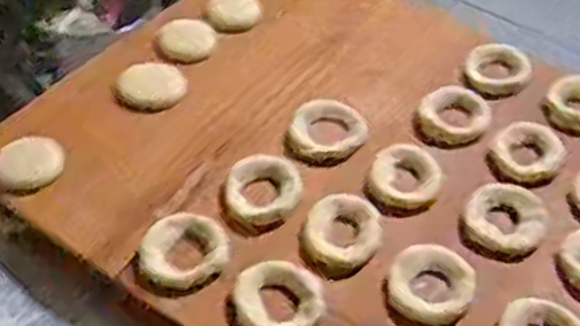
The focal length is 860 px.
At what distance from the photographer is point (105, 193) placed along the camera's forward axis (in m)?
0.764

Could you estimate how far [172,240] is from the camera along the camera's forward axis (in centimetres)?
67.9

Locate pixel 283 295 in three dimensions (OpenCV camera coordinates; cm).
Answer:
(-0.4, 9.8, 64.0)

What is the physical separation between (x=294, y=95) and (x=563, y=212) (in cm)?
25.9

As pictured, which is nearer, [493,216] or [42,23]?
[493,216]

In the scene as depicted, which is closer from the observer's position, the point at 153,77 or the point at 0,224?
the point at 0,224

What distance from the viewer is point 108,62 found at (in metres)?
0.794

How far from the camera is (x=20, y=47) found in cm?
185.4

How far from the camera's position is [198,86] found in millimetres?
808

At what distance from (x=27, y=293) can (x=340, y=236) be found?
248mm

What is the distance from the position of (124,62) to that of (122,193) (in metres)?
0.126

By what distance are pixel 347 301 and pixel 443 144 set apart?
18.4 cm

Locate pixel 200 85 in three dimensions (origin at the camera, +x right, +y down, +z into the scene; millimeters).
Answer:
(-83, -73, 809)

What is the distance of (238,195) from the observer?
0.708m

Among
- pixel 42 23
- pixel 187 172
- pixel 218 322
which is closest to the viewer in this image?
pixel 218 322

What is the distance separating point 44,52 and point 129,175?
1192mm

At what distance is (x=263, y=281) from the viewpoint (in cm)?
64.8

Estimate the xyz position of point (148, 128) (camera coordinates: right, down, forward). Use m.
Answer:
(-0.129, -0.032, 0.791)

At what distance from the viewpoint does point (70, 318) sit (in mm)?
670

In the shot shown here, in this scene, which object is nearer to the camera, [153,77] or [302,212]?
[302,212]

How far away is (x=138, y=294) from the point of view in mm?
655

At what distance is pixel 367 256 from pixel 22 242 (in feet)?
0.902

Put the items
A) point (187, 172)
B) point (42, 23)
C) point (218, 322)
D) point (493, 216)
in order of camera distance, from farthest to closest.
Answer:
point (42, 23)
point (187, 172)
point (493, 216)
point (218, 322)
